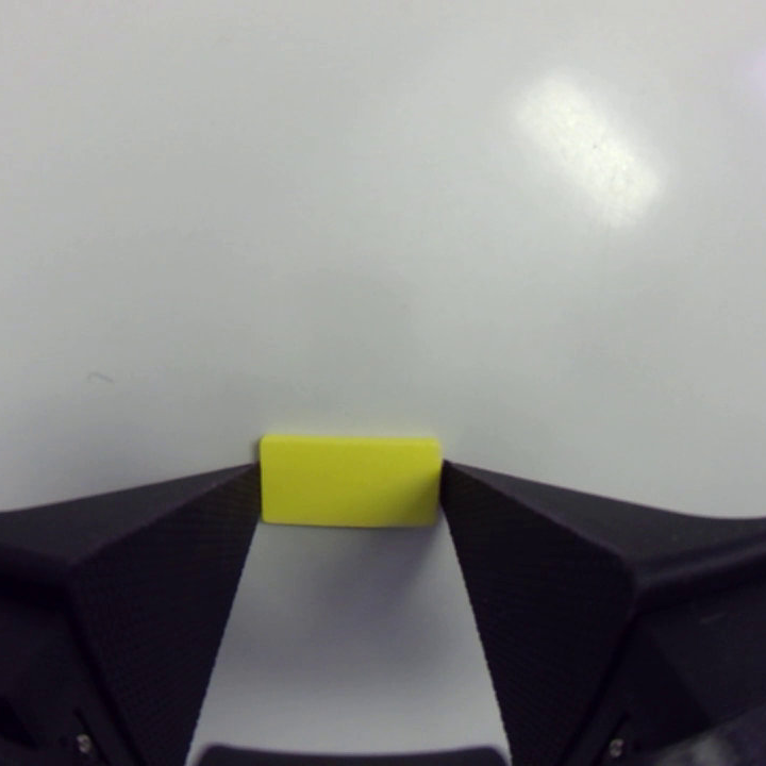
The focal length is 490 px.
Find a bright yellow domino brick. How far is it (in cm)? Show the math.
Location: (339, 482)
Opposite edges: (261, 479), (439, 484)
Size in the image = √((439 - 261)² + (484 - 479)²) = 178 px
Actual size ≈ 4.3 cm
Depth = focal length × actual size / size in the image = 490 × 4.3 / 178 = 11.8 cm
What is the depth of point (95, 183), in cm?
11.1
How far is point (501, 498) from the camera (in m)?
0.087
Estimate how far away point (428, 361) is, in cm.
11.1
